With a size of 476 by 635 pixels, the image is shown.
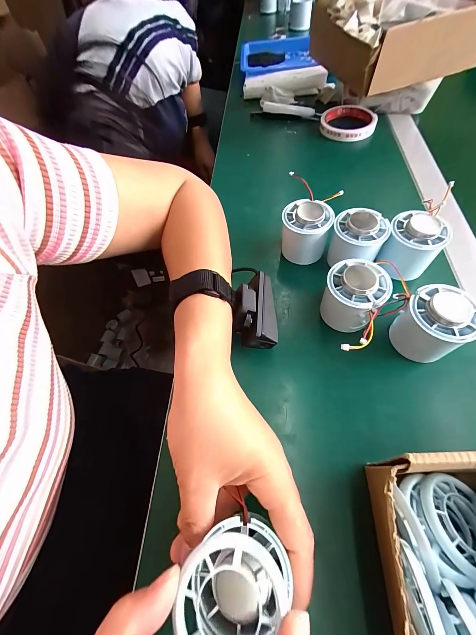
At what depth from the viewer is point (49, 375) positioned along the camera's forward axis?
0.212 meters

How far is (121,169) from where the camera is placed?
0.268 metres

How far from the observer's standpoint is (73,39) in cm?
41.0

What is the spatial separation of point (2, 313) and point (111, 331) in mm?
959

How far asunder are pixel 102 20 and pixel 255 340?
557 millimetres

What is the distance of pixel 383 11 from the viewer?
36.7cm

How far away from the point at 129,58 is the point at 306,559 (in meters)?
0.634

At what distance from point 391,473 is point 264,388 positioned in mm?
114

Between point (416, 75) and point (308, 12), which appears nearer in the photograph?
point (416, 75)

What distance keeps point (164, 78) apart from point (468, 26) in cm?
43.7

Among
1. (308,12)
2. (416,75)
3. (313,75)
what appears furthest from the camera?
(308,12)

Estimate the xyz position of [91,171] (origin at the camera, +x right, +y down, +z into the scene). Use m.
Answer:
(-0.122, -0.121, 0.222)

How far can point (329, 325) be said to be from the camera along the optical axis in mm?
277

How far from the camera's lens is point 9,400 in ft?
0.574

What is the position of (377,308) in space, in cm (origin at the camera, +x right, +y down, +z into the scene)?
(12.4, -0.8, 23.5)

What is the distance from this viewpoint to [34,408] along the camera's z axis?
194mm

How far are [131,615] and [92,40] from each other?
0.640 meters

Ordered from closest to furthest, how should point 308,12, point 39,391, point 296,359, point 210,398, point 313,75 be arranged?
1. point 210,398
2. point 39,391
3. point 296,359
4. point 313,75
5. point 308,12

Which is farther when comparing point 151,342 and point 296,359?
point 151,342

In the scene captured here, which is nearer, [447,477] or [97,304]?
[447,477]

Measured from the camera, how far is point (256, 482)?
0.162 m

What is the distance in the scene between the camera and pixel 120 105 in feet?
1.457

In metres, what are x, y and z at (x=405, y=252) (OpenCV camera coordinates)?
(0.170, -0.065, 0.270)
